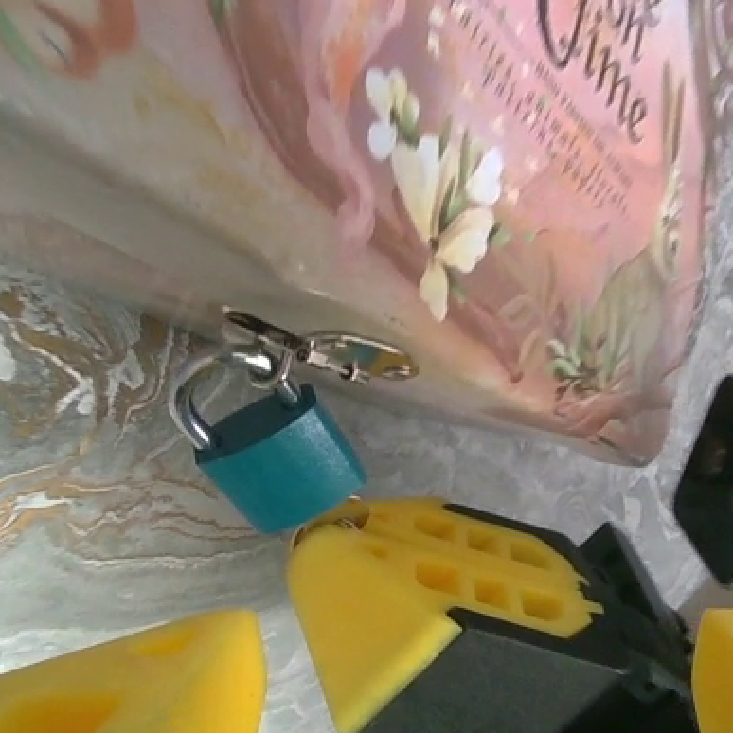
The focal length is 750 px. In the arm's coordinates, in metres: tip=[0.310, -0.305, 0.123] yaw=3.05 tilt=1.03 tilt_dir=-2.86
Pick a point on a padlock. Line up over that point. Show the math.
Padlock: pixel (283, 457)
Going straight down, the gripper lands at: (38, 505)
Gap right in the picture ≈ 0.018 m
Gap up in the picture ≈ 0.014 m
Picture right, in the arm's axes = (cos(yaw), sin(yaw)) = (cos(3.05), sin(3.05)) = (-0.996, 0.091)
Picture up, in the arm's axes = (-sin(yaw), cos(yaw)) = (-0.091, -0.996)
Move = gap right × picture right + gap up × picture up = 0.018 × (-0.996, 0.091) + 0.014 × (-0.091, -0.996) = (-0.019, -0.012) m
Target = tip + move = (0.310, -0.305) + (-0.019, -0.012) = (0.291, -0.317) m
Length of the move = √((-0.019)² + (-0.012)²) = 0.022 m
Lined up to begin with (within 0.02 m)? 0.022 ≥ 0.02, so no
